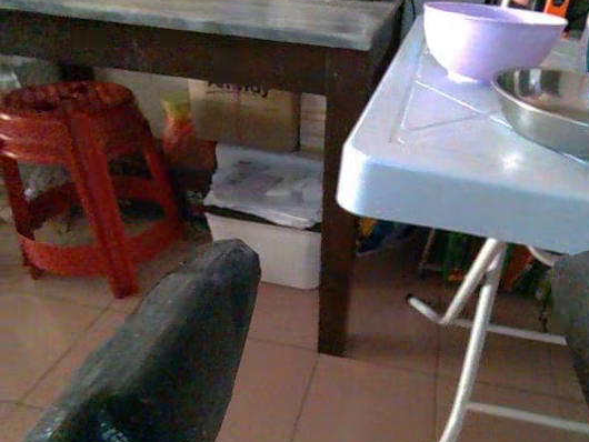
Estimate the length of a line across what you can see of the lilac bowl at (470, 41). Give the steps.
Actual size ≈ 12.5 cm
Edges: (426, 39), (552, 46)
Size in pixels = √((552 − 426)² + (46 − 39)²) = 126 px
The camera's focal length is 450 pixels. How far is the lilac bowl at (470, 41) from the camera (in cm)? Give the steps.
Distance from the camera = focal length × actual size ÷ size in pixels = 450 × 12.5 ÷ 126 = 44.6 cm
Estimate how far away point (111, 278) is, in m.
1.101
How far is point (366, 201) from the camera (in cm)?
28.8
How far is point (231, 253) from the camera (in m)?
0.090
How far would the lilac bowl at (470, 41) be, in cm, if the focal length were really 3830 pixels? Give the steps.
Distance from the camera = focal length × actual size ÷ size in pixels = 3830 × 12.5 ÷ 126 = 380.0 cm
